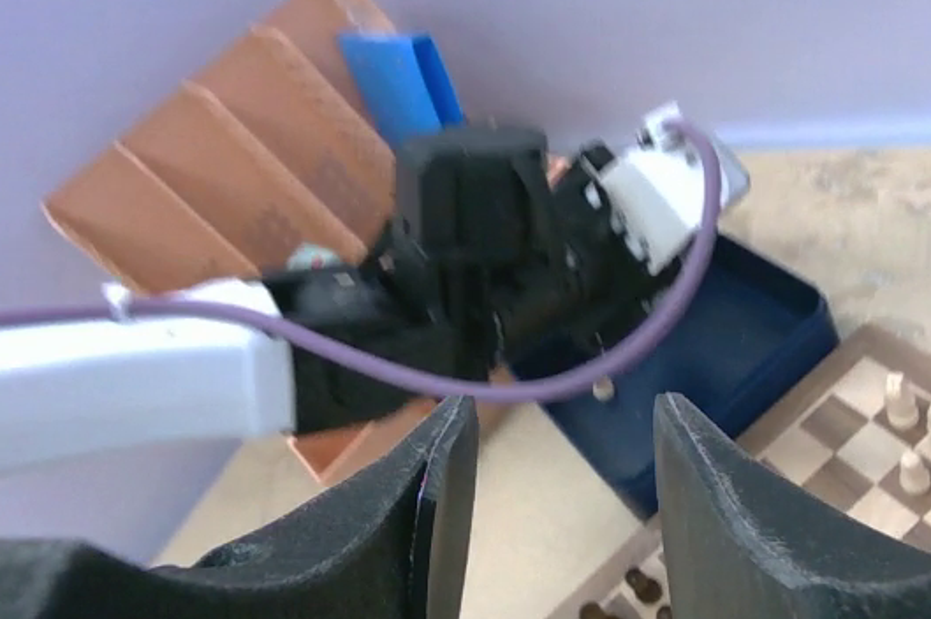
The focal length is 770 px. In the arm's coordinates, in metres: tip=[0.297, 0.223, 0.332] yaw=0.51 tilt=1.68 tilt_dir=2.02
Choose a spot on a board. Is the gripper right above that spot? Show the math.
Board: pixel (824, 440)
Where the gripper would land: below the picture
Gap right in the picture ≈ 0.022 m
Gap up in the picture ≈ 0.183 m
Picture right, in the arm's axes = (cos(yaw), sin(yaw)) = (cos(0.51), sin(0.51)) = (0.873, 0.488)
Picture up, in the arm's axes = (-sin(yaw), cos(yaw)) = (-0.488, 0.873)
Move = gap right × picture right + gap up × picture up = 0.022 × (0.873, 0.488) + 0.183 × (-0.488, 0.873) = (-0.070, 0.170) m
Target = tip + move = (0.297, 0.223) + (-0.070, 0.170) = (0.227, 0.393) m
Distance to move = √((-0.070)² + 0.170²) = 0.184 m
Lined up (within 0.02 m)? 0.184 ≥ 0.02, so no
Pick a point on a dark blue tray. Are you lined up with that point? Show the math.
Dark blue tray: pixel (752, 336)
Where the gripper would land: below the picture
Gap right in the picture ≈ -0.008 m
Gap up in the picture ≈ 0.301 m
Picture right, in the arm's axes = (cos(yaw), sin(yaw)) = (cos(0.51), sin(0.51)) = (0.873, 0.488)
Picture up, in the arm's axes = (-sin(yaw), cos(yaw)) = (-0.488, 0.873)
Move = gap right × picture right + gap up × picture up = -0.008 × (0.873, 0.488) + 0.301 × (-0.488, 0.873) = (-0.154, 0.259) m
Target = tip + move = (0.297, 0.223) + (-0.154, 0.259) = (0.143, 0.482) m
Distance to move = √((-0.154)² + 0.259²) = 0.301 m
Lined up (within 0.02 m)? 0.301 ≥ 0.02, so no
